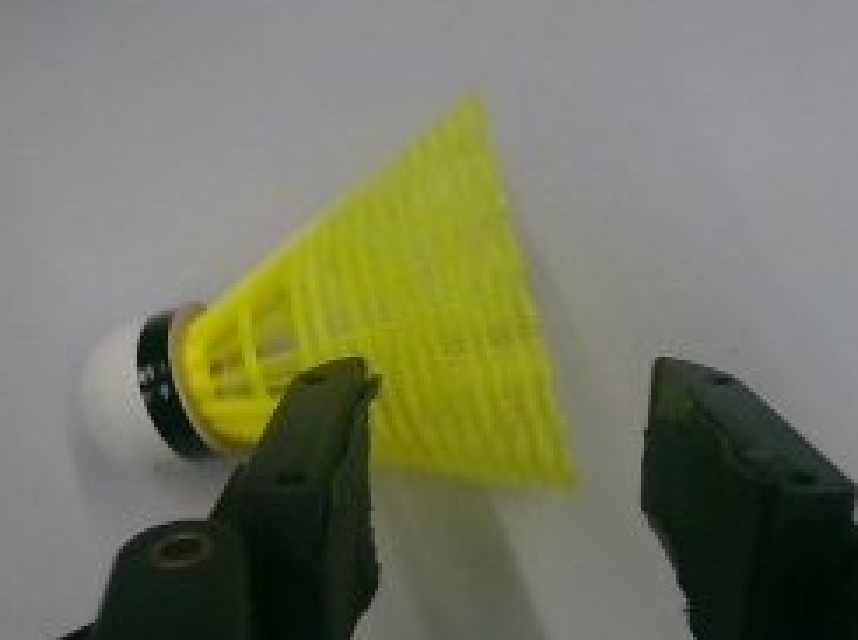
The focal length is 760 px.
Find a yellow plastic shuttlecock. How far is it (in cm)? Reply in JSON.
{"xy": [390, 288], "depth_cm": 11.8}
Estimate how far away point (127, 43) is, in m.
0.171
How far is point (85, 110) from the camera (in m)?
0.164
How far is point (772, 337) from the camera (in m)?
0.157
